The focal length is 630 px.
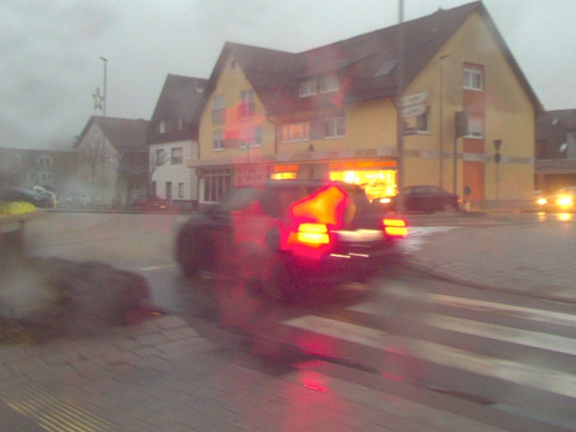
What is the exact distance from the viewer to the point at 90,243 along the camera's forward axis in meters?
14.7

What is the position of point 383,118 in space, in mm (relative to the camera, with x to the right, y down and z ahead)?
(5246, -5211, 34181)

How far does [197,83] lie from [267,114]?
1928 centimetres

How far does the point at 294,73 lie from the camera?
152 feet

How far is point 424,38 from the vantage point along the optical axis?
3722 centimetres

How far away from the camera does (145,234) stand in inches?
638

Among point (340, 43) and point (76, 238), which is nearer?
point (76, 238)

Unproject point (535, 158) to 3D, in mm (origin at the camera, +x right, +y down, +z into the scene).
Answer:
(15955, -3618, 40206)

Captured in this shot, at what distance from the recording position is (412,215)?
705 cm

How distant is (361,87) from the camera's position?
3640 centimetres

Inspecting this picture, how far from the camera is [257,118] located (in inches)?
1765

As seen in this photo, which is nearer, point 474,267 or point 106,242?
point 474,267

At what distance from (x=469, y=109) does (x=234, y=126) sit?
1846 centimetres

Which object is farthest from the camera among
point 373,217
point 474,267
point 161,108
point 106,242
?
point 161,108

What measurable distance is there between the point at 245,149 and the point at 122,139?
27.8 metres

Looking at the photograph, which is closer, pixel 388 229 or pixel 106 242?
pixel 388 229

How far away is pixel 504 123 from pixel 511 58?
3908mm

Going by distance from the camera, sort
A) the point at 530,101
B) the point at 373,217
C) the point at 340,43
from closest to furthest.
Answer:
the point at 373,217 < the point at 530,101 < the point at 340,43

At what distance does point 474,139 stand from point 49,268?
3079 centimetres

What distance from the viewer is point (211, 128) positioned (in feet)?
165

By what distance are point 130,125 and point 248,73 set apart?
31.7 meters

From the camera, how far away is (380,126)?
1360 inches

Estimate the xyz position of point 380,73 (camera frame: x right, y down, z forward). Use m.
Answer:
(5.40, -8.07, 36.03)
